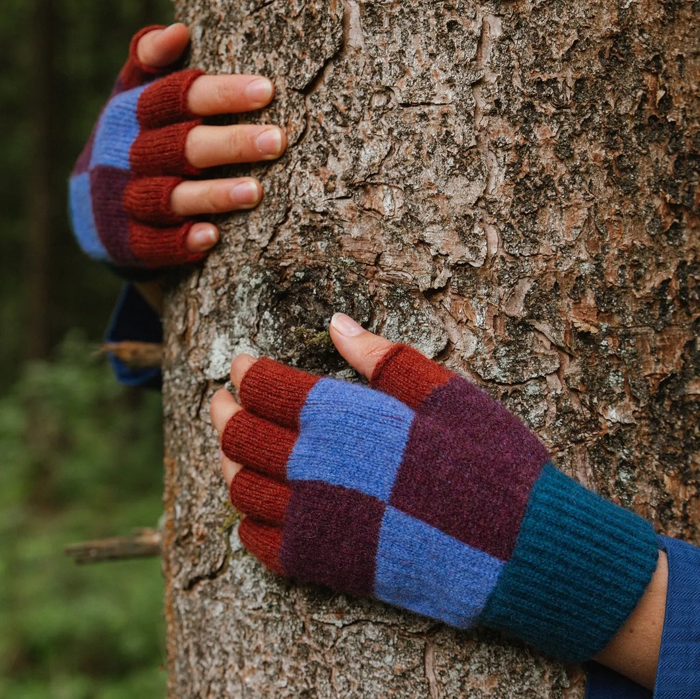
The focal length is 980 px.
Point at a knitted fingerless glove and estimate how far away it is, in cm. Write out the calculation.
Location: (432, 506)
Opposite edges: (232, 418), (642, 593)
Size in the image = sqrt((642 - 232)^2 + (593 - 418)^2) = 446 px
Physical size ≈ 19.0 cm
Depth = focal length * physical size / size in the image = 980 * 19.0 / 446 = 41.7 cm
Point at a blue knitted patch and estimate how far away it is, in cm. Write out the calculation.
Location: (432, 571)
Opposite edges: (380, 541), (485, 602)
Size in the image = sqrt((485 - 380)^2 + (602 - 541)^2) = 121 px
Physical size ≈ 5.1 cm
Depth = focal length * physical size / size in the image = 980 * 5.1 / 121 = 41.3 cm
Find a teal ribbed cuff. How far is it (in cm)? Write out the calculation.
Location: (572, 570)
Opposite edges: (541, 649), (601, 498)
Size in the image = sqrt((601 - 541)^2 + (649 - 498)^2) = 162 px
Physical size ≈ 6.9 cm
Depth = focal length * physical size / size in the image = 980 * 6.9 / 162 = 41.7 cm
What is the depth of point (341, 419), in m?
0.423
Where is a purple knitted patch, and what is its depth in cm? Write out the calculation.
Location: (469, 469)
Opposite edges: (446, 384), (493, 556)
Size in the image = sqrt((493 - 446)^2 + (556 - 384)^2) = 178 px
Physical size ≈ 7.5 cm
Depth = focal length * physical size / size in the image = 980 * 7.5 / 178 = 41.3 cm
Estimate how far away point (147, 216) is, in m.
0.497
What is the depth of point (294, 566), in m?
0.431
